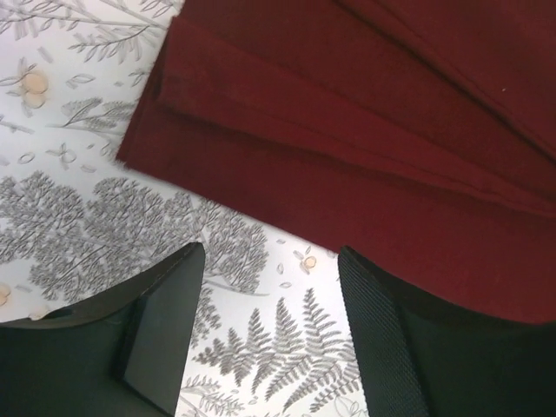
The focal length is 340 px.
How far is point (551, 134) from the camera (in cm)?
21.0
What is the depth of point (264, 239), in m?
0.205
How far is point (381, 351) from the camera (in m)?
0.090
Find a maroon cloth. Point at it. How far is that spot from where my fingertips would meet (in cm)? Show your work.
Where the fingertips would meet: at (268, 253), depth ≈ 14.9 cm
Maroon cloth: at (282, 109), depth ≈ 18.1 cm
Ahead = object depth - fingertip depth = 18.1 - 14.9 = 3.2 cm
Right of the fingertips ≈ 0.8 cm
Down from the fingertips ≈ -7.3 cm
Straight-line distance = √(ahead² + right² + down²) = √(3.2² + 0.8² + (-7.3)²) = 8.0 cm
